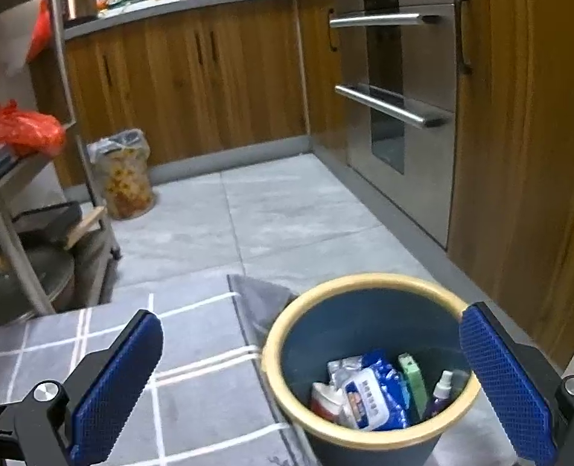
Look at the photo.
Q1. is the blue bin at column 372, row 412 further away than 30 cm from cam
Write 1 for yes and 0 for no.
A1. 1

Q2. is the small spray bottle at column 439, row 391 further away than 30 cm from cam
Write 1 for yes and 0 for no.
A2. 1

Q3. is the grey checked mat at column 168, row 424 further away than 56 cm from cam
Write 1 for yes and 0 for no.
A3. 0

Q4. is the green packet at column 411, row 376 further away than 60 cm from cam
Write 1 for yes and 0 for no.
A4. 0

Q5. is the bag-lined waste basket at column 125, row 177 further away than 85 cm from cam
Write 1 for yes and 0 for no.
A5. 1

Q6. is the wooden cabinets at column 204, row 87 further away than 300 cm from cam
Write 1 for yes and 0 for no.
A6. 0

